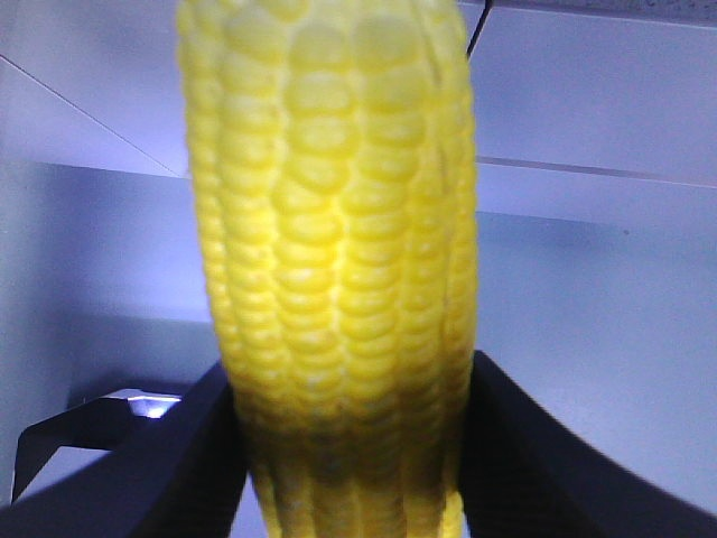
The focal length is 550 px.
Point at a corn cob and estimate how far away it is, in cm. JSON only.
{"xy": [329, 107], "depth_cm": 6.9}
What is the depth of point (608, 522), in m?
0.062
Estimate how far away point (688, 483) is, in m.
1.005
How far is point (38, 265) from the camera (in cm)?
107.9
